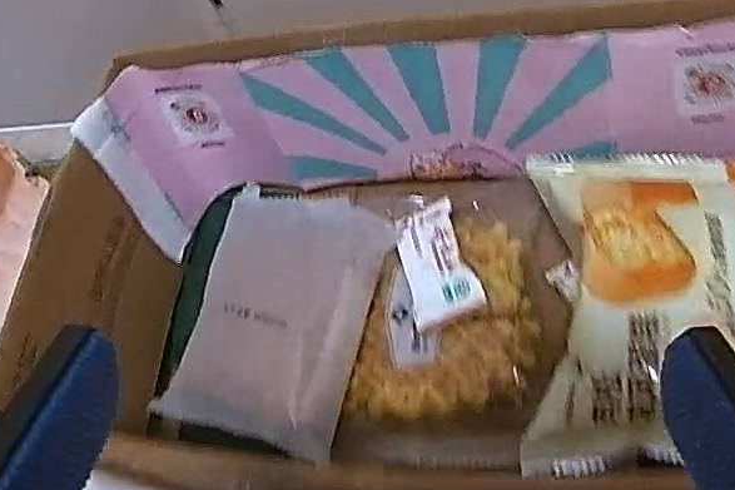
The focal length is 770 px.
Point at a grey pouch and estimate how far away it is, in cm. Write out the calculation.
Position in the image: (274, 310)
Edge pixels: (237, 436), (305, 199)
Size in the image = sqrt((305 - 237)**2 + (436 - 199)**2) = 247 px
Physical size ~ 9.8 cm
Distance = focal length * physical size / size in the image = 770 * 9.8 / 247 = 30.6 cm
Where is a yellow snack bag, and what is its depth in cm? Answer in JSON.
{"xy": [485, 344], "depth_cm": 27.9}
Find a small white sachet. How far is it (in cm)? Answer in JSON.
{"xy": [437, 266], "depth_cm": 29.1}
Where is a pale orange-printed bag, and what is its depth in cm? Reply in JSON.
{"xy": [647, 280], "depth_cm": 24.0}
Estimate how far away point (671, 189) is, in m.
0.267
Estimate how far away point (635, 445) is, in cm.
22.6
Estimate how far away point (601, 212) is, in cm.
26.2
